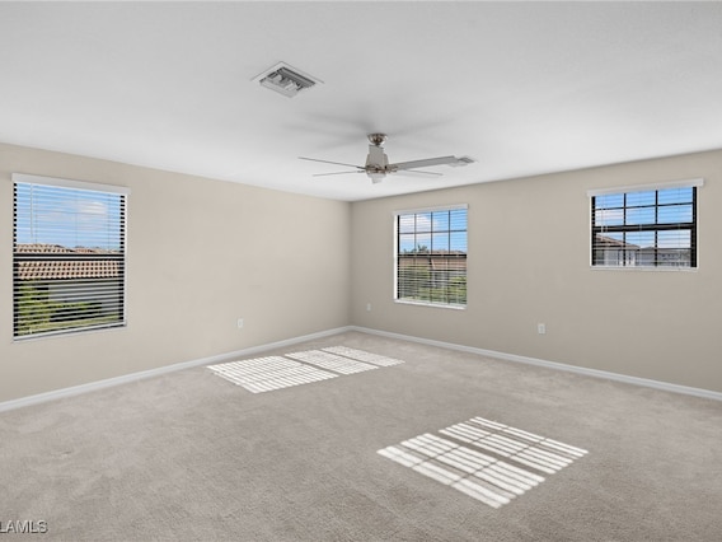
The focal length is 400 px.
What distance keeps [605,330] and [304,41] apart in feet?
14.0

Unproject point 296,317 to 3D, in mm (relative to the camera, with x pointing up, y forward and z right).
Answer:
(-721, 6228, -996)

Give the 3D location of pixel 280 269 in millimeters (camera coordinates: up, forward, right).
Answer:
(28, 5961, -1198)

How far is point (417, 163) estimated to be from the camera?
10.3 ft

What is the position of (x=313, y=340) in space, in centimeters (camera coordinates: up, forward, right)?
(-111, 639, -76)

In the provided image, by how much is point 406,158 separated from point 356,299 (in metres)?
3.49

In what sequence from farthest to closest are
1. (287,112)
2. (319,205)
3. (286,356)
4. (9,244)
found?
(319,205)
(286,356)
(9,244)
(287,112)

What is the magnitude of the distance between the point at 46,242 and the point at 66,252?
183 millimetres

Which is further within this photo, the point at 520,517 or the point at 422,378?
the point at 422,378

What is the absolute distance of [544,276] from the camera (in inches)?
192

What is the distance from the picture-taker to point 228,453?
109 inches

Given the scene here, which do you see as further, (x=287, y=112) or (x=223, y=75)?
(x=287, y=112)

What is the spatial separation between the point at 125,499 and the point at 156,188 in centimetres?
333

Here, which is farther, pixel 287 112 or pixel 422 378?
pixel 422 378

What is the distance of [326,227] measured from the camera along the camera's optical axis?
6672 mm

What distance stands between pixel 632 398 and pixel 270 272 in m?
4.56

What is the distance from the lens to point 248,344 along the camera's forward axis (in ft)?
18.2

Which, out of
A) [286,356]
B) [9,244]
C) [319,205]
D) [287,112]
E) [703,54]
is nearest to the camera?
[703,54]

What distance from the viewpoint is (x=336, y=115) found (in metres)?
2.87

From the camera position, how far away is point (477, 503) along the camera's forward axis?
220 centimetres

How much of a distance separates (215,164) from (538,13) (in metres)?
3.56

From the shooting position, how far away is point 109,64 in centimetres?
214

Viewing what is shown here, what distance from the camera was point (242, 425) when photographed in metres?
3.22
